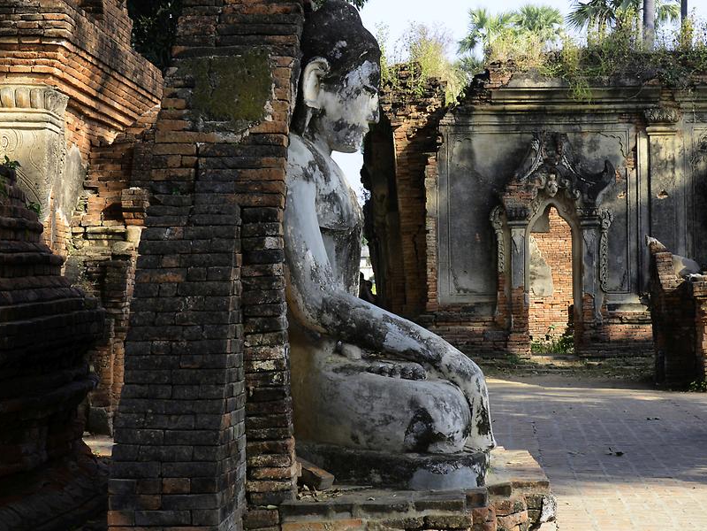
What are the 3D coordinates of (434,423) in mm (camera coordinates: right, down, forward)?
(332, 647, 4157)

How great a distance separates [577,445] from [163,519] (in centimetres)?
610

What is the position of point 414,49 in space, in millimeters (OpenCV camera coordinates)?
(1094, -3849, 18053)

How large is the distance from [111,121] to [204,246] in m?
5.87

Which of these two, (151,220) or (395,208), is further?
(395,208)

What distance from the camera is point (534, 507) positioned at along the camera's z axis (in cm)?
487

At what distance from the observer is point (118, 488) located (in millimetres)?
3459

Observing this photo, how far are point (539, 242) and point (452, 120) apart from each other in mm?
7007

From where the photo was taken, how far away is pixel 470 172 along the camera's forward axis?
1778 centimetres

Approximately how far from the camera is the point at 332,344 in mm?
4392

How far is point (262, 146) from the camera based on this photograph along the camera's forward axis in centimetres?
393

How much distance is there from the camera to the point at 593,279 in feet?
57.5

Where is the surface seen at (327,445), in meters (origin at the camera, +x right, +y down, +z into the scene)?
(-0.11, 0.76, 4.28)

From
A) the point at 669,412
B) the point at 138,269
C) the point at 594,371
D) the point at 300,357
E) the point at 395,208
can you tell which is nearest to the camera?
the point at 138,269

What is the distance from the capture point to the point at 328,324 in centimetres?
431

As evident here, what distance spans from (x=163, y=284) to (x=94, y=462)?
1498 millimetres

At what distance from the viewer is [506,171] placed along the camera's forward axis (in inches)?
698

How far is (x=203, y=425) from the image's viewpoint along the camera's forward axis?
351 cm

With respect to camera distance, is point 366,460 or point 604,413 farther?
point 604,413

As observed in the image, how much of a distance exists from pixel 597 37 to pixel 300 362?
14.6 meters

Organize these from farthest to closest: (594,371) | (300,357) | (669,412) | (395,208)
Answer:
(395,208) → (594,371) → (669,412) → (300,357)

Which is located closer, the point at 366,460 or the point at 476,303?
the point at 366,460

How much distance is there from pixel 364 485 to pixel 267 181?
4.28ft
